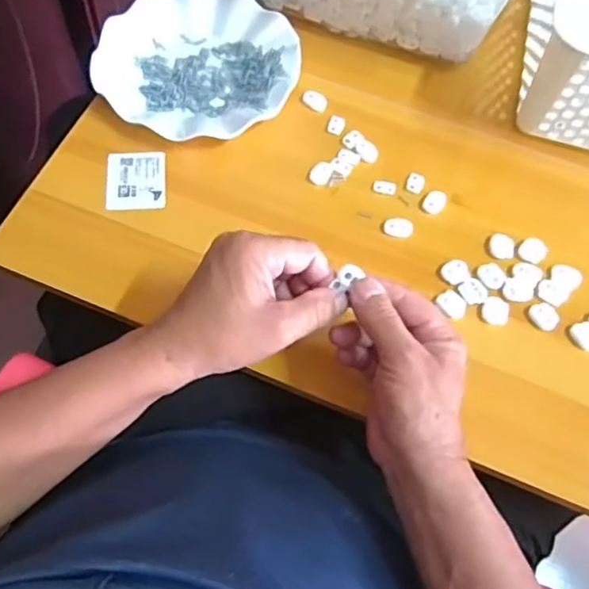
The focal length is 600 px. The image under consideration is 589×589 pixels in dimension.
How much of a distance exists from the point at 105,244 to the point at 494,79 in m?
0.40

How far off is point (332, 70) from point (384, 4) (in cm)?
7.5

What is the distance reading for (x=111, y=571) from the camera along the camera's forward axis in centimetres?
27.9

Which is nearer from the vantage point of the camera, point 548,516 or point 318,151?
point 548,516

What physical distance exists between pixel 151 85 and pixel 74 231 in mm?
167

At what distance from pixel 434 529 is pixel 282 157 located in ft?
1.09

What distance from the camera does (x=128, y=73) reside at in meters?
0.56

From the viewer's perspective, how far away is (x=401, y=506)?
0.37m

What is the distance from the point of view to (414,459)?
0.36 metres

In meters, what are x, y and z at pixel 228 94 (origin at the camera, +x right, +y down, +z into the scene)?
(-0.062, -0.184, 0.562)

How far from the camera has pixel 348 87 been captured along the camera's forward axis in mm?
600

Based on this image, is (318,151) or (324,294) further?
(318,151)

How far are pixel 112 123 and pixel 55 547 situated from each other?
37.4cm

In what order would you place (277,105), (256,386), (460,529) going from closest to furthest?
1. (460,529)
2. (256,386)
3. (277,105)

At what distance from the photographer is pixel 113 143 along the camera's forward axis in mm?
531

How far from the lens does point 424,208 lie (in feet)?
1.73

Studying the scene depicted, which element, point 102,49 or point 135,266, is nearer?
point 135,266

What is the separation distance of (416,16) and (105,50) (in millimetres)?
286

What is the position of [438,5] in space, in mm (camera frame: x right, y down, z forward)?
(125, -253, 546)

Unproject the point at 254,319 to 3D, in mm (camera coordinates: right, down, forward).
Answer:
(-24, 15, 354)

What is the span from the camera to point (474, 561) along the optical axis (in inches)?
13.59

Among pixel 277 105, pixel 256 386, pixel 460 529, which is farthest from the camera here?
pixel 277 105

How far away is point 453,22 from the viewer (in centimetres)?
55.6
